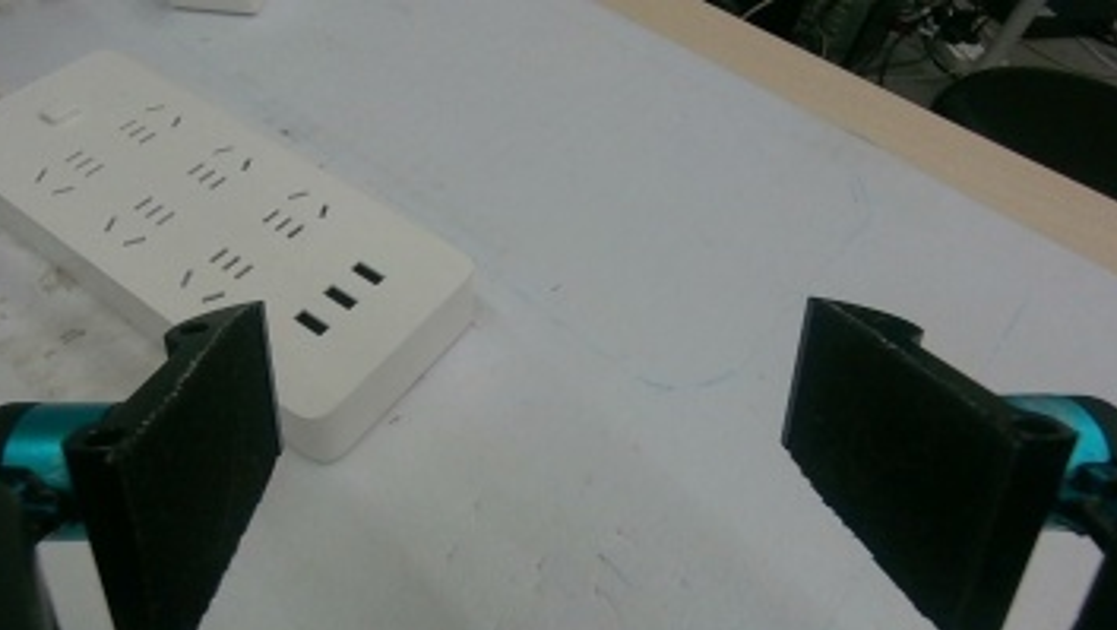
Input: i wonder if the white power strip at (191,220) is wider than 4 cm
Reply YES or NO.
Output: YES.
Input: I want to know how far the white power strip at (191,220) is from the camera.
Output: 25.1 cm.
